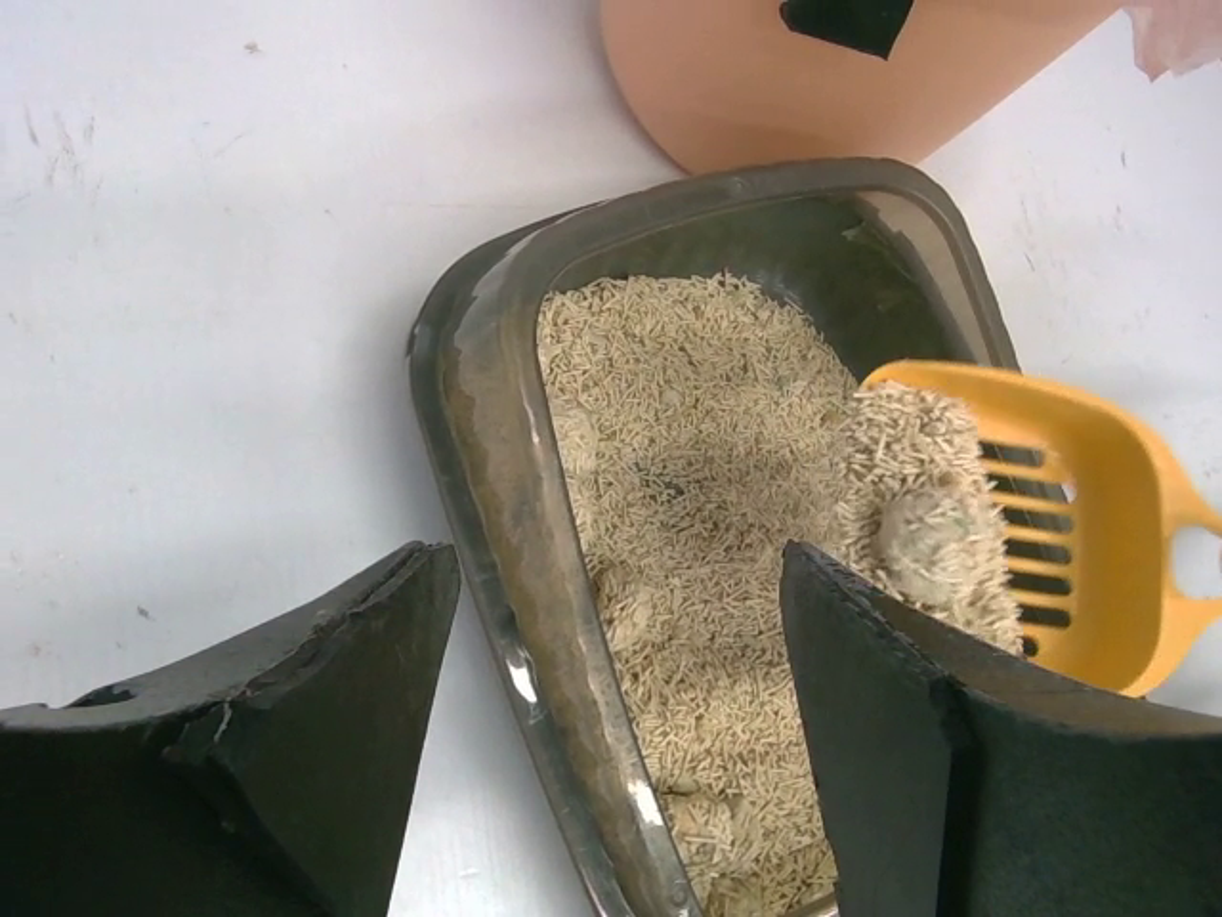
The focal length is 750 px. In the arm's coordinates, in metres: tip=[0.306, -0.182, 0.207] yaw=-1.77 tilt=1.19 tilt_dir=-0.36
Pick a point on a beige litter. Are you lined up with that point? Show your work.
Beige litter: at (718, 438)
Going straight down, the gripper lands at: (490, 610)
Gap right in the image ~ 0.116 m
Gap up in the image ~ 0.091 m
Image right, in the arm's axes = (cos(yaw), sin(yaw)) = (cos(-1.77), sin(-1.77)) = (-0.198, -0.980)
Image up, in the arm's axes = (-sin(yaw), cos(yaw)) = (0.980, -0.198)
Move = gap right * image right + gap up * image up = 0.116 * (-0.198, -0.980) + 0.091 * (0.980, -0.198) = (0.066, -0.132) m
Target = tip + move = (0.306, -0.182) + (0.066, -0.132) = (0.372, -0.314) m
Distance to move = sqrt(0.066**2 + (-0.132)**2) = 0.148 m
Lined up (within 0.02 m)? 0.148 >= 0.02, so no
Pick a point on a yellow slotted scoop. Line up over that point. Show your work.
Yellow slotted scoop: at (1093, 491)
Going straight down, the gripper lands at: (490, 610)
Gap right in the image ~ 0.185 m
Gap up in the image ~ 0.037 m
Image right, in the arm's axes = (cos(yaw), sin(yaw)) = (cos(-1.77), sin(-1.77)) = (-0.198, -0.980)
Image up, in the arm's axes = (-sin(yaw), cos(yaw)) = (0.980, -0.198)
Move = gap right * image right + gap up * image up = 0.185 * (-0.198, -0.980) + 0.037 * (0.980, -0.198) = (0.000, -0.189) m
Target = tip + move = (0.306, -0.182) + (0.000, -0.189) = (0.306, -0.371) m
Distance to move = sqrt(0.000**2 + (-0.189)**2) = 0.189 m
Lined up before moving (within 0.02 m)? 0.189 >= 0.02, so no
